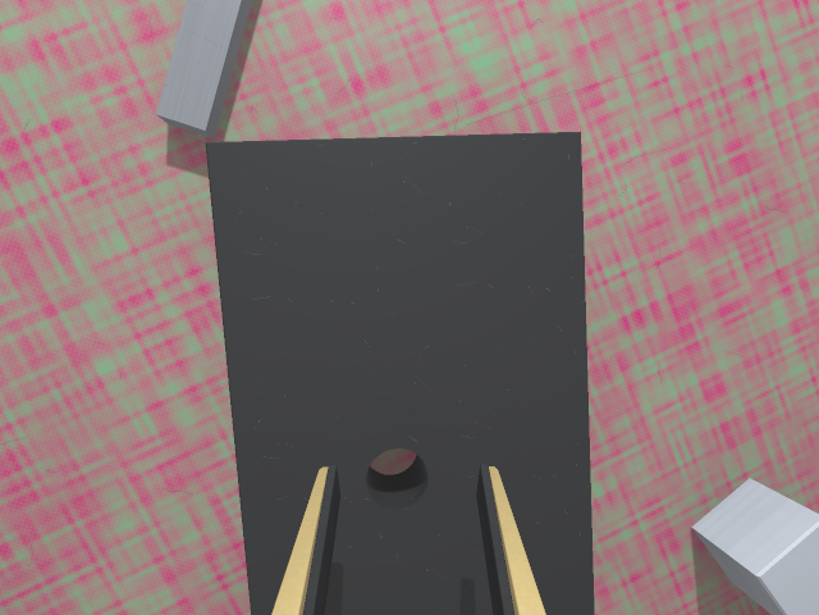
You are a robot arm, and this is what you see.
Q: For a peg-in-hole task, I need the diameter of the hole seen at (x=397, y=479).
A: Roughly 18 mm.
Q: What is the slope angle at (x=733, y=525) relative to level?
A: Roughly 90 deg.
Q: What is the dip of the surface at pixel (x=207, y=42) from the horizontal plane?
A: Roughly 0 deg.
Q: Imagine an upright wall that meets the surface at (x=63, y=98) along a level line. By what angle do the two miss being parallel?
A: Roughly 90 deg.
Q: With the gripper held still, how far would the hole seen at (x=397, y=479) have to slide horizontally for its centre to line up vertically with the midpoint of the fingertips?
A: Roughly 10 mm.
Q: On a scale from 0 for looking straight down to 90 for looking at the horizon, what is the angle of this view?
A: Roughly 8 deg.
